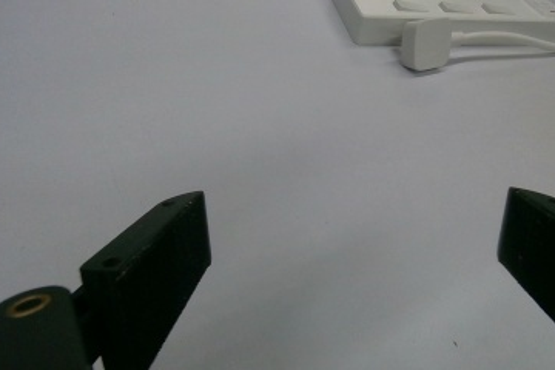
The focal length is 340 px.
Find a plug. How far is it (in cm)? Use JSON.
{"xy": [426, 33], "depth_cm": 24.7}
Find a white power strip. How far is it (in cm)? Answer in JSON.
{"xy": [503, 22], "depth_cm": 29.5}
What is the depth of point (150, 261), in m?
0.07
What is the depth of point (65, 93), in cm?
20.2
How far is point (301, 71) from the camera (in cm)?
24.6
